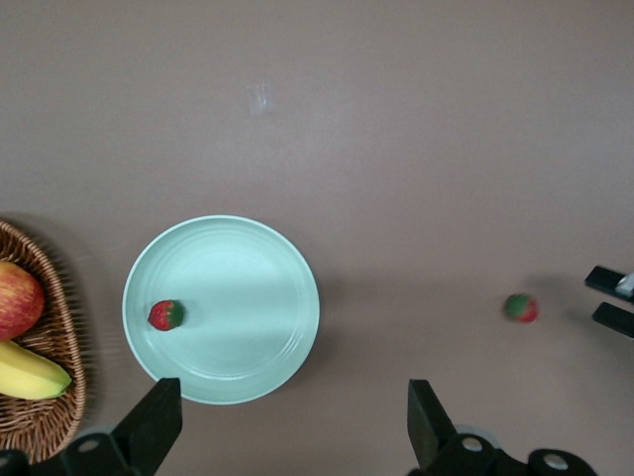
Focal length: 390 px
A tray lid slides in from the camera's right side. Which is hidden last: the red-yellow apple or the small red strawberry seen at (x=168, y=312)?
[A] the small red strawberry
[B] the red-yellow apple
B
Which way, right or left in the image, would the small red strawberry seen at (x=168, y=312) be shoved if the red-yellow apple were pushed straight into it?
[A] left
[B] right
B
